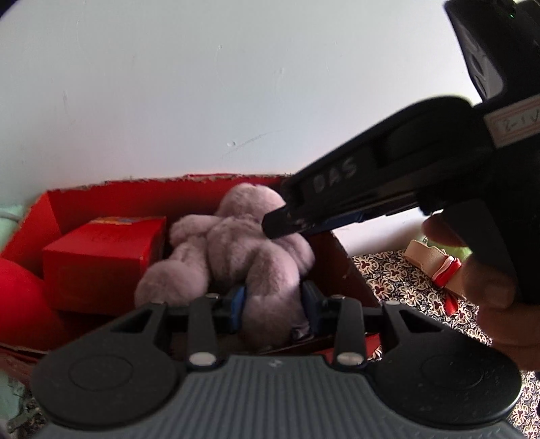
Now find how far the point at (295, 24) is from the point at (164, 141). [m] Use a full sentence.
The point at (164, 141) and the point at (295, 24) are 0.175 m apart.

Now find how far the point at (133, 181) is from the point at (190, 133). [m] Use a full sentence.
The point at (190, 133) and the point at (133, 181) are 0.075 m apart.

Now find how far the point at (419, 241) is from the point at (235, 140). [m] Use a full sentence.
The point at (235, 140) and the point at (419, 241) are 0.347 m apart.

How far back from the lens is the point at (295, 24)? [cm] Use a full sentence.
The point at (295, 24) appears at a camera distance of 18.2 cm.

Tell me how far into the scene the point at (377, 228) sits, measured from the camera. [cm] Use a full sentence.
The point at (377, 228) lies at roughly 34.7 cm from the camera.

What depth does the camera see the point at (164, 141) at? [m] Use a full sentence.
Along the camera's viewing axis, the point at (164, 141) is 0.224 m out.

